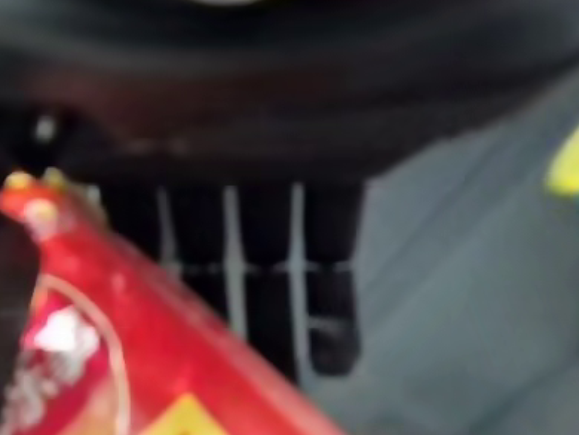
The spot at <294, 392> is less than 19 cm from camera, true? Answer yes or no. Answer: yes
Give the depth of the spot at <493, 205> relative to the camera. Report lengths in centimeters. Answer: 43.4 cm, roughly.
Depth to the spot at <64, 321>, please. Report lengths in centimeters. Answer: Approximately 7.9 cm.
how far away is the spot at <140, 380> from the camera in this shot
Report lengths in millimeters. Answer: Looks like 77 mm.
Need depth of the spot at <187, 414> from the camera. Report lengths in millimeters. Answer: Around 75 mm.
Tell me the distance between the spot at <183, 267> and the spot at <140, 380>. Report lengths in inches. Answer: I get 1.3 in.
